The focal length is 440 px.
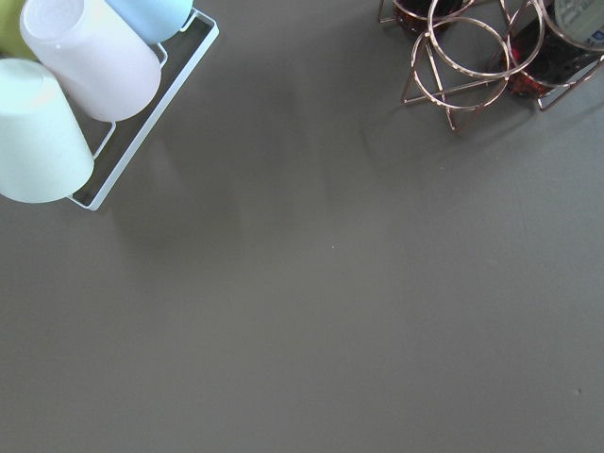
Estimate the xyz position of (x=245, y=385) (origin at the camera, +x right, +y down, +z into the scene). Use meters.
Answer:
(-0.052, 0.143, 0.400)

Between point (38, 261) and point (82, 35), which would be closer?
point (82, 35)

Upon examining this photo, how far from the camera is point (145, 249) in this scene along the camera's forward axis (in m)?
0.421

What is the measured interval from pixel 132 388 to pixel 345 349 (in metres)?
0.199

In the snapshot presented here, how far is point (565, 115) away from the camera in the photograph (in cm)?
42.6

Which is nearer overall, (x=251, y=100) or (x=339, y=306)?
(x=339, y=306)

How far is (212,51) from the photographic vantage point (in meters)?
0.446

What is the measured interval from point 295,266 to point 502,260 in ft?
0.633

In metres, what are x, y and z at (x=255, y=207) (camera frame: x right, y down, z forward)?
(-0.045, -0.021, 0.423)

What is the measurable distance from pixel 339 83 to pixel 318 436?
0.334 metres

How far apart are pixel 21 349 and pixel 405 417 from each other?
36.1cm

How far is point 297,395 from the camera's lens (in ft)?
1.302

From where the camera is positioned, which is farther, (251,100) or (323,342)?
(251,100)

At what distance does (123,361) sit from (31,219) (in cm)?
16.7

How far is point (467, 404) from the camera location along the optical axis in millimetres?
391

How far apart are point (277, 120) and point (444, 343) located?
0.866 ft

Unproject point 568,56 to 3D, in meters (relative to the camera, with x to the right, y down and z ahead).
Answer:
(0.202, -0.131, 0.332)

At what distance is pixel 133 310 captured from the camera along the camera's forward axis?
41.3cm

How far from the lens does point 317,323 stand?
0.405m

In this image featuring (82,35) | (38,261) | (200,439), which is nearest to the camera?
(82,35)

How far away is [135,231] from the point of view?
16.67 inches

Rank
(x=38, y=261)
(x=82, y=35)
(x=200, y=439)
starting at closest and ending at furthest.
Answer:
(x=82, y=35)
(x=200, y=439)
(x=38, y=261)

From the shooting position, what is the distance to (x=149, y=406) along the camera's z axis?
401 mm
